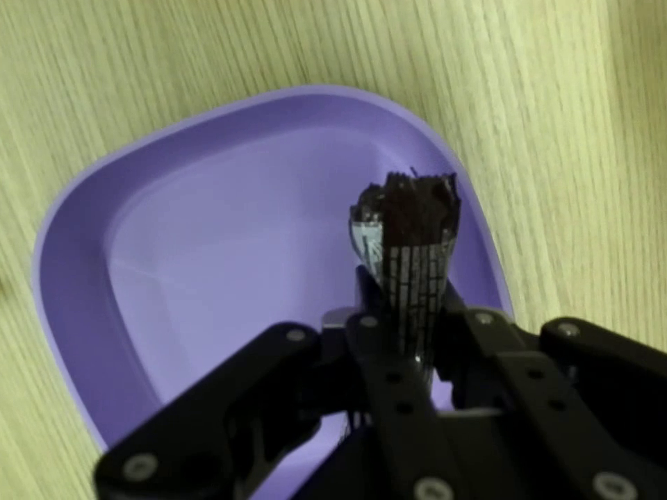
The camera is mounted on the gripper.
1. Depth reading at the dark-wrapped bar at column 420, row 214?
About 13.7 cm
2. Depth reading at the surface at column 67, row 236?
About 20.5 cm
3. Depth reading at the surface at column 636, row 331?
About 23.5 cm
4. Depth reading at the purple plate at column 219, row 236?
About 22.4 cm
